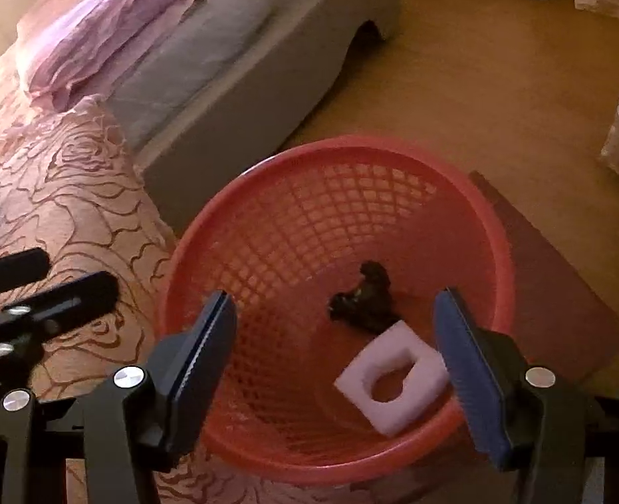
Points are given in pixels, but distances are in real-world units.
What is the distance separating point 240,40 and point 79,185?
0.799 m

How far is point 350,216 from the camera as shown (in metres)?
0.303

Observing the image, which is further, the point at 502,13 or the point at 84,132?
the point at 502,13

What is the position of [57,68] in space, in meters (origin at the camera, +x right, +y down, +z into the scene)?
(-0.568, -0.379, 0.714)

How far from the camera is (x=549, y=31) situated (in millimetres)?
984

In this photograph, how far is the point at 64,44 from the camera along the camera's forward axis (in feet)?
2.310

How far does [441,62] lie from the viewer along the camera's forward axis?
1064 millimetres

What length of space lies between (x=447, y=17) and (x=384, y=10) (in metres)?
0.254

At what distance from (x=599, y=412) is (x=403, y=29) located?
4.553 feet

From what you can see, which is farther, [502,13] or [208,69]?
[502,13]

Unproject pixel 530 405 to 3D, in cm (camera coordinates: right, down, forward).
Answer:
(4.3, 3.2, 7.0)

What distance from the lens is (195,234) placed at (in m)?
0.270

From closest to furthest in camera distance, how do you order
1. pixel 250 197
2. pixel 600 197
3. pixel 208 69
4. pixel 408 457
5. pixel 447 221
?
pixel 408 457
pixel 447 221
pixel 250 197
pixel 600 197
pixel 208 69

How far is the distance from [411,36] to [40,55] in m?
1.094

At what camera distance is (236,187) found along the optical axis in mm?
276

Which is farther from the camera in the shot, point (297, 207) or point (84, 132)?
point (84, 132)

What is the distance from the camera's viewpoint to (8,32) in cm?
253.5

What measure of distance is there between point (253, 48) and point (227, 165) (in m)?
0.305

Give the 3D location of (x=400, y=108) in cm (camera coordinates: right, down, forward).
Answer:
(24.3, -38.2, 103.1)

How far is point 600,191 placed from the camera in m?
0.708

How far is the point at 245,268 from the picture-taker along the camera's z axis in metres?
0.304

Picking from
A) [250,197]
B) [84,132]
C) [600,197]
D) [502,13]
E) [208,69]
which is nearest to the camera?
[250,197]

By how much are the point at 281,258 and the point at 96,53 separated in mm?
758
